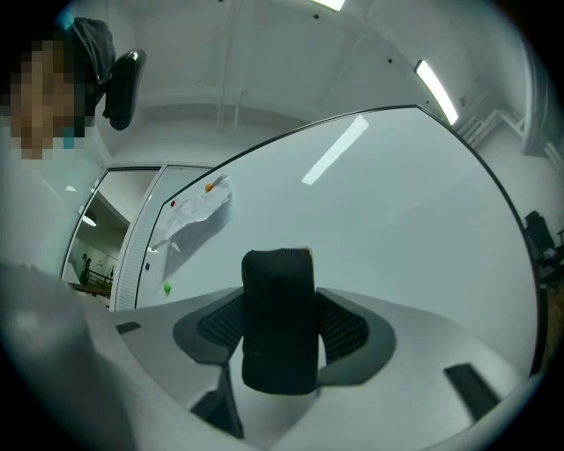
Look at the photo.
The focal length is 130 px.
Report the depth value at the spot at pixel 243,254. approximately 22.9 centimeters
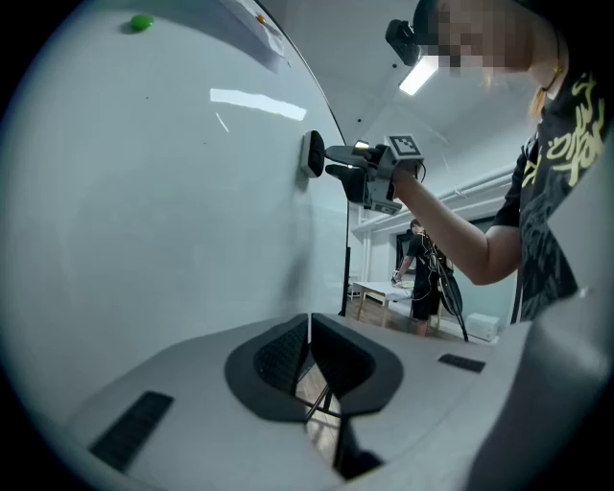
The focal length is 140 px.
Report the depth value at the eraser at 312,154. approximately 28.4 centimeters
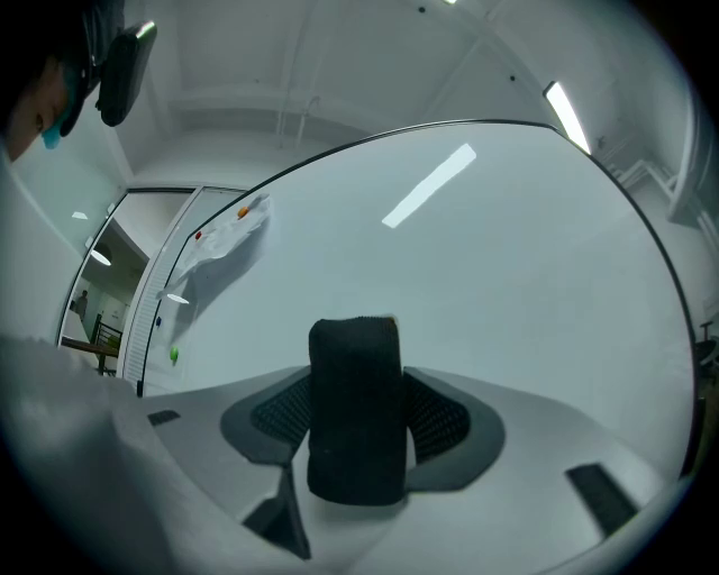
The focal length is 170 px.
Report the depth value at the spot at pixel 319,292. approximately 15.6 centimeters
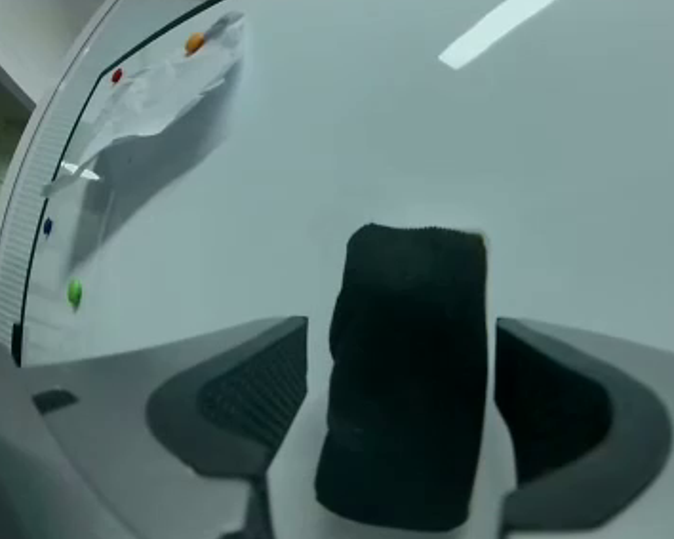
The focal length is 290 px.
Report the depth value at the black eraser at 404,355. approximately 9.4 centimeters
